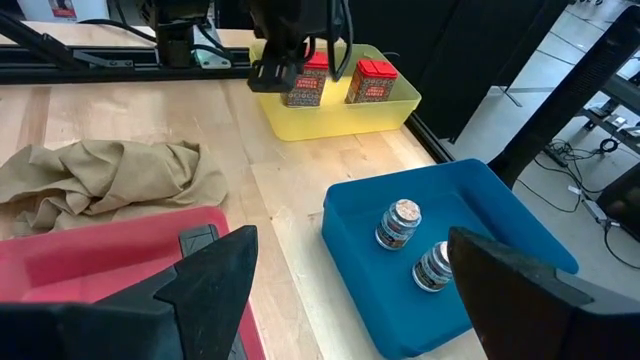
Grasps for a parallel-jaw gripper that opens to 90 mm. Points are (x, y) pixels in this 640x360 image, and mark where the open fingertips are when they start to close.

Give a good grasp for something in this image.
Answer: [[375, 211], [418, 241]]

